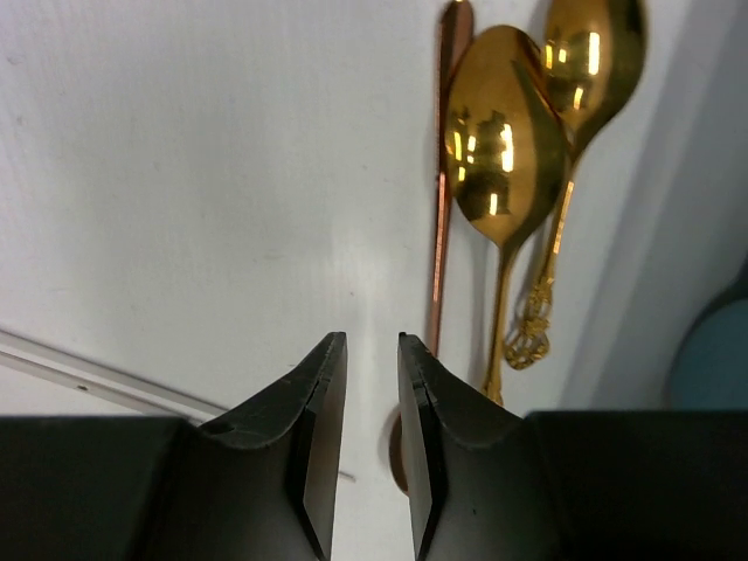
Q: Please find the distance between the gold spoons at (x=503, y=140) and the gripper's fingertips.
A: about 7.9cm
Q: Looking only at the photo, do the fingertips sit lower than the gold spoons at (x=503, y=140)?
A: yes
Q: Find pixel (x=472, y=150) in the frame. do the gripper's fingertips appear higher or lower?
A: lower
